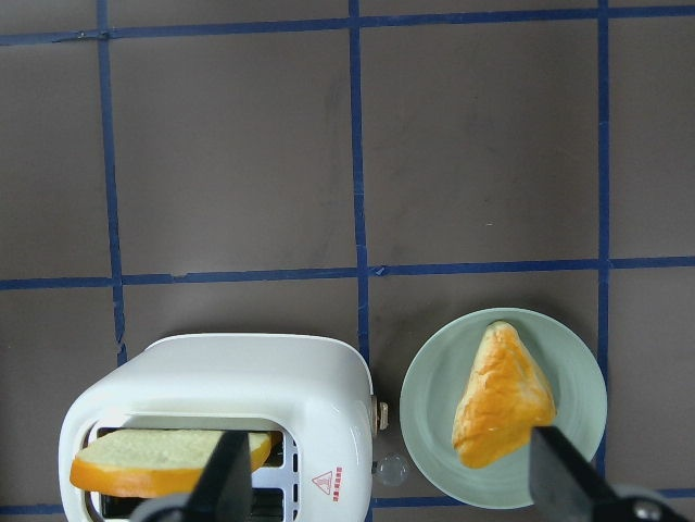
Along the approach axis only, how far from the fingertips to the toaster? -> 193 mm in the pointing direction.
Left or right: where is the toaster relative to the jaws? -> It's left for the toaster.
